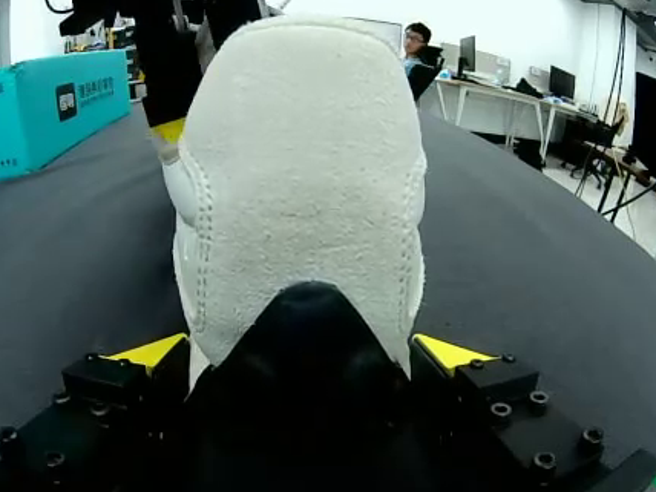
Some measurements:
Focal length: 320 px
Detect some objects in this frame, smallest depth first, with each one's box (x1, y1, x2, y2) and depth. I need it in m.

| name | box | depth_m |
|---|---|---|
| black computer monitor | [458, 37, 477, 75] | 2.640 |
| black computer monitor | [549, 66, 575, 100] | 2.893 |
| white desk | [434, 78, 595, 159] | 3.015 |

